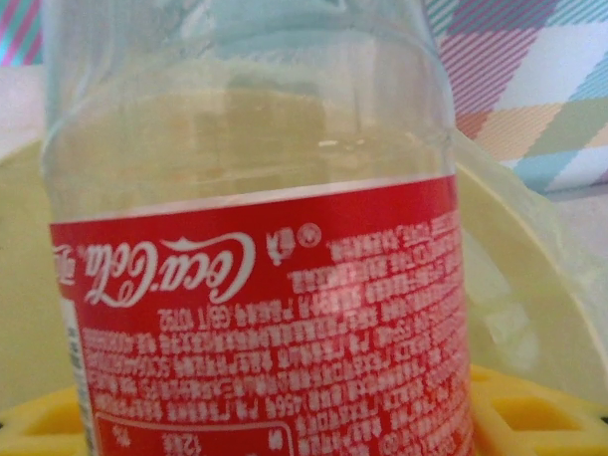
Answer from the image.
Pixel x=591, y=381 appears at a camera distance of 13.2 cm.
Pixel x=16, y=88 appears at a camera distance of 16.6 cm.
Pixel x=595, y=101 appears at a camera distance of 42.0 cm.
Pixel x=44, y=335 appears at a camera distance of 20.9 cm.
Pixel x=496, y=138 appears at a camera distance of 43.6 cm.
